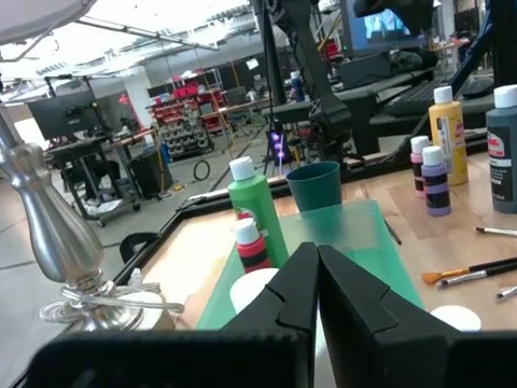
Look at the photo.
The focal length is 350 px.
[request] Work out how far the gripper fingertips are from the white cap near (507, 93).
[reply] 448 millimeters
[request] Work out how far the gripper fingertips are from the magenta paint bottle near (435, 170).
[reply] 431 millimeters
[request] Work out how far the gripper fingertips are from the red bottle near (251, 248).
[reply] 302 millimeters
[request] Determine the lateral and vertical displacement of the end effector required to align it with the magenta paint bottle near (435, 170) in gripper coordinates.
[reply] 200 millimeters right / 75 millimeters down
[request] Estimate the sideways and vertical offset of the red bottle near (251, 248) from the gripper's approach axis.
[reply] 49 millimeters left / 138 millimeters down
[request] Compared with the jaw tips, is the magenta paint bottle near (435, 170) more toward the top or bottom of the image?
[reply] top
